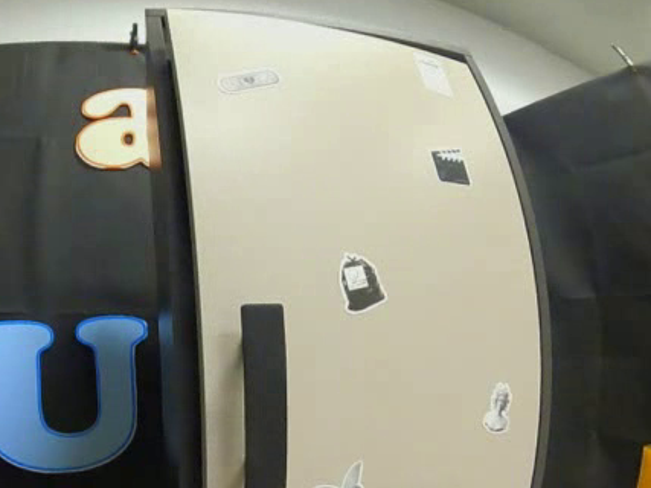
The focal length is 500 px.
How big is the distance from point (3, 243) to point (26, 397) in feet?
1.055

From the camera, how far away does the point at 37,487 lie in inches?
24.00

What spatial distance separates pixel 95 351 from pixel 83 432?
16.3cm

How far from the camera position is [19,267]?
0.724m

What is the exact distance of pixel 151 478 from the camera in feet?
2.331

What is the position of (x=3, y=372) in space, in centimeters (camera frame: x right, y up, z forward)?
(-52.3, -23.0, 64.5)

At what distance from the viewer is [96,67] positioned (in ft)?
3.147

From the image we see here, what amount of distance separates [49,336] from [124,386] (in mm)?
165

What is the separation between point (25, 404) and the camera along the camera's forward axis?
645 millimetres

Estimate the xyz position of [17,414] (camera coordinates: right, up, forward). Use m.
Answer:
(-0.498, -0.311, 0.634)

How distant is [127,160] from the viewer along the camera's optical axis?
0.908 m

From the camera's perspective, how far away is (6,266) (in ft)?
2.343

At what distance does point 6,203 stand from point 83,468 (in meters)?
0.574

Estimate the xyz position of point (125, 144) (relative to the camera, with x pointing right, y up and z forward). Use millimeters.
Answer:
(-379, 243, 918)

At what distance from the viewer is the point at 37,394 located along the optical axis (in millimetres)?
662

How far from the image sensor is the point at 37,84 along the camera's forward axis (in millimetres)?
871

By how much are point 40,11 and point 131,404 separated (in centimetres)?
109.8
